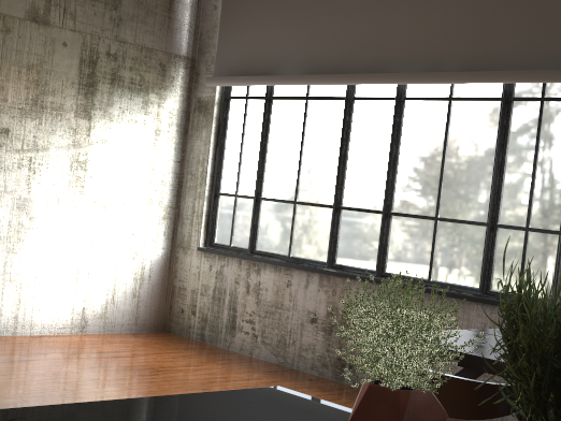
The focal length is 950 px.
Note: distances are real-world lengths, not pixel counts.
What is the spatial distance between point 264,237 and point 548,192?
127 inches

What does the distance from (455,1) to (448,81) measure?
71cm

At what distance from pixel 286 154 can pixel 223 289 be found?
1.59m

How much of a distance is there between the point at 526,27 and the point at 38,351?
506cm

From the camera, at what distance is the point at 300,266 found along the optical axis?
9.11 m

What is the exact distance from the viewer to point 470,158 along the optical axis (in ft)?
26.3

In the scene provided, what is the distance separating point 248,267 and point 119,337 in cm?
154

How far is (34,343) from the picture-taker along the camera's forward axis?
29.6 ft

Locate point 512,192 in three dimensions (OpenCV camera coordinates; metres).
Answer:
(1.87, -0.14, 7.69)

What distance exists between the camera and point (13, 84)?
356 inches

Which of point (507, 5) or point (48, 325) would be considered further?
point (48, 325)

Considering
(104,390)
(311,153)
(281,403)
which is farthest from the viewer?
(311,153)

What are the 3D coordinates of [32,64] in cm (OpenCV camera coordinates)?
(-238, -140, 917)

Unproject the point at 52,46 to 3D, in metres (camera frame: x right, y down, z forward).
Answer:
(-2.22, -1.59, 9.30)

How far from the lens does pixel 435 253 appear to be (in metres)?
8.18

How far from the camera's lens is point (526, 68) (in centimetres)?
750

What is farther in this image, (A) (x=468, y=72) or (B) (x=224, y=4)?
(B) (x=224, y=4)

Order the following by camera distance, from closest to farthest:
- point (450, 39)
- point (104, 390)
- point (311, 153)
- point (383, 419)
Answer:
point (383, 419), point (104, 390), point (450, 39), point (311, 153)

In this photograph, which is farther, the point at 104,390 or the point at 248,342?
the point at 248,342

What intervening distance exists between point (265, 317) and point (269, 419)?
7.93 meters

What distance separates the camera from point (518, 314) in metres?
1.18

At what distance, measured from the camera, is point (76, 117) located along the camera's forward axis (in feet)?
31.4

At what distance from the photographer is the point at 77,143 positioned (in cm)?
959
